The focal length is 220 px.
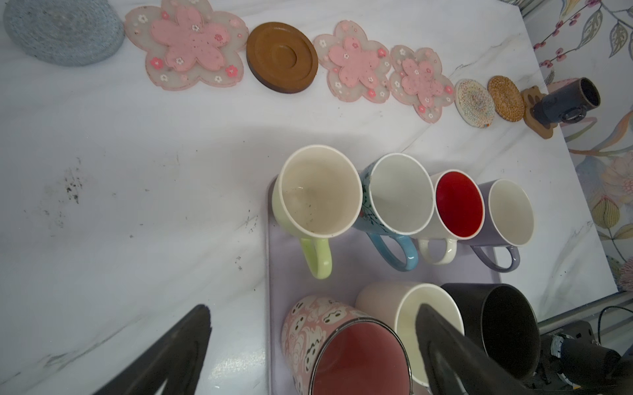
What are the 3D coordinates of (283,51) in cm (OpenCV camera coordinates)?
(-4.6, -20.2, 34.1)

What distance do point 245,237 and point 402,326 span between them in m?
0.215

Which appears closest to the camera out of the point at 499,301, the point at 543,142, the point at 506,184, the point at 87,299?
the point at 87,299

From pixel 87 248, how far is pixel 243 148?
18.9 centimetres

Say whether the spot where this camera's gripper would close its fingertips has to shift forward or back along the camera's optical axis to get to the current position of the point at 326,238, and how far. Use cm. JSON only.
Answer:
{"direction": "forward", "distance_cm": 10.3}

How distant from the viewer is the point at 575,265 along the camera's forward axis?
1.481 ft

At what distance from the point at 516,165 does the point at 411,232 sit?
0.416 m

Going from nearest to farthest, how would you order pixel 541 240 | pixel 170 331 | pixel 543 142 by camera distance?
1. pixel 170 331
2. pixel 541 240
3. pixel 543 142

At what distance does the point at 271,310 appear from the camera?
265 millimetres

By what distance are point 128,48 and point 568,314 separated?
0.813m

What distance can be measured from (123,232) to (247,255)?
0.132m

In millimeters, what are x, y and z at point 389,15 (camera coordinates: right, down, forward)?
(154, -333, 446)

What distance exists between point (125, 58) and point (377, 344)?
16.64 inches

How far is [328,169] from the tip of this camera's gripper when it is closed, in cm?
16.9

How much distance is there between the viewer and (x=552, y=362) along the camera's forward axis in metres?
0.368

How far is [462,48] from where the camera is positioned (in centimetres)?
49.5

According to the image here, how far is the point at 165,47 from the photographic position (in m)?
0.295

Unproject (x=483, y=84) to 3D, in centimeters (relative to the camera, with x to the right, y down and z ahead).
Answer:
(37.6, -22.3, 49.0)

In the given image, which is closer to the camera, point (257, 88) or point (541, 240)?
point (257, 88)

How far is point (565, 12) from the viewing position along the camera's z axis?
0.580 metres

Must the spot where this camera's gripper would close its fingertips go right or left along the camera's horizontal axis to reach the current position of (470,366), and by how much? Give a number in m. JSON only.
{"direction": "right", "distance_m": 0.047}

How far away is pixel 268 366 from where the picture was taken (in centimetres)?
25.2

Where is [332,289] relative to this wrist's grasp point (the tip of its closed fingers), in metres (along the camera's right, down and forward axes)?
(0.026, 0.069, 0.198)

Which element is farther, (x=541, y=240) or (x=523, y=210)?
(x=541, y=240)

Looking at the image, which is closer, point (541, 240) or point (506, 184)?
point (506, 184)

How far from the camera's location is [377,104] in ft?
1.265

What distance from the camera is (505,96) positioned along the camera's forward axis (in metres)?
0.497
